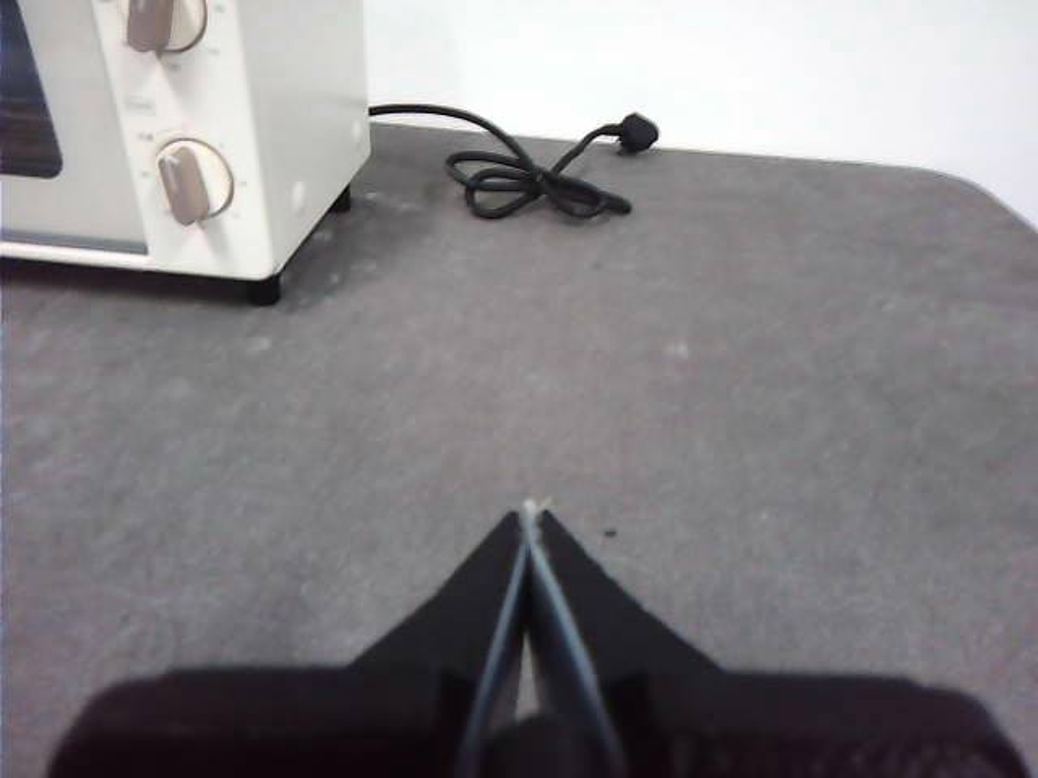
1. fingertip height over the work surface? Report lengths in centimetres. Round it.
11
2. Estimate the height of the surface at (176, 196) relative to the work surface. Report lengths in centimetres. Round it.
7
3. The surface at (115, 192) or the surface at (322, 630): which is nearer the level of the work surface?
surface at (322, 630)
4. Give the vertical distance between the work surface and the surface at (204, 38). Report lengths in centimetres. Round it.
14
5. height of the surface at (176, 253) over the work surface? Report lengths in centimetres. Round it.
4
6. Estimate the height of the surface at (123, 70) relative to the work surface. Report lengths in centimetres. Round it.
13
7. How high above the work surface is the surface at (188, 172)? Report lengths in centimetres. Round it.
8
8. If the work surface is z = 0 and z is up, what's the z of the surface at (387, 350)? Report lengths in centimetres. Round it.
0
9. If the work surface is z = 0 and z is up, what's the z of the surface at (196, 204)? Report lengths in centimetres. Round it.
7
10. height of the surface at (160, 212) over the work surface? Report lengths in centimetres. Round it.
6
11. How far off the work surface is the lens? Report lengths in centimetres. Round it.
21
